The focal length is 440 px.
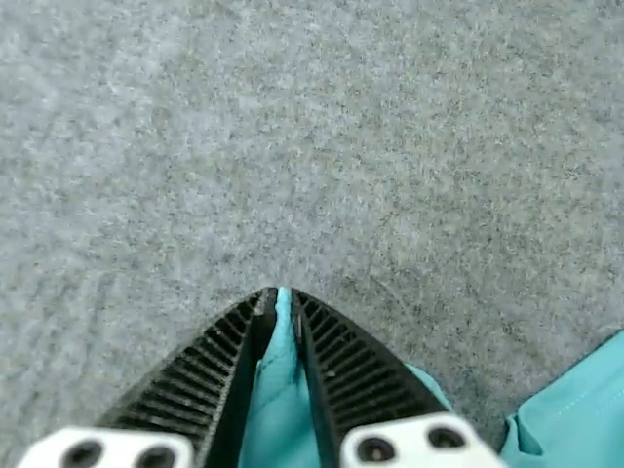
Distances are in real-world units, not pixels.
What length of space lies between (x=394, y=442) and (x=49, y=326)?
0.15 metres

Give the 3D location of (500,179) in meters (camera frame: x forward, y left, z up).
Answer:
(0.199, -0.089, 0.022)

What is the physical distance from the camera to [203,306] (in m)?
0.18

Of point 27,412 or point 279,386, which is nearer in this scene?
point 279,386

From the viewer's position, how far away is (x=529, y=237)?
193 millimetres

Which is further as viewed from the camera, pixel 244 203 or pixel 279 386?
pixel 244 203

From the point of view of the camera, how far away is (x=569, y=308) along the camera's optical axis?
0.611ft

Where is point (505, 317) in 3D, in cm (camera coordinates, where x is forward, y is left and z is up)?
(18.3, -8.4, -3.7)

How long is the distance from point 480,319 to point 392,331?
0.122ft

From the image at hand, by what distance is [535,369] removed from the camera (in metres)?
0.18

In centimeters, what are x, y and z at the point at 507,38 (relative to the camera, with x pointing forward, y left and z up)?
(22.0, -10.2, 9.4)

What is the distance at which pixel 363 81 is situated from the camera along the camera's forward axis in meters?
0.21

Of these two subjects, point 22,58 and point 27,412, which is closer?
point 27,412

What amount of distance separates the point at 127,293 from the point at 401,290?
11.0cm

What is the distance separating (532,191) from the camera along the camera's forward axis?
0.20 meters

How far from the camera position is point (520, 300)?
0.19 meters

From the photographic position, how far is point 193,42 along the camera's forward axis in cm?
20.5

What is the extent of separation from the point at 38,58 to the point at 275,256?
5.43 inches

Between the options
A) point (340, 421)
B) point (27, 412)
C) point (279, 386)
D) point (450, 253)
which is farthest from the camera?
point (450, 253)

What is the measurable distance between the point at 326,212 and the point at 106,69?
11.6 centimetres

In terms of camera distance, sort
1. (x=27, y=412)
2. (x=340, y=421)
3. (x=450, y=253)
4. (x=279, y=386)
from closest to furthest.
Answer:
1. (x=340, y=421)
2. (x=279, y=386)
3. (x=27, y=412)
4. (x=450, y=253)

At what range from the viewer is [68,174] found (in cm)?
18.6

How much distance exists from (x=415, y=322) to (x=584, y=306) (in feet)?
0.24
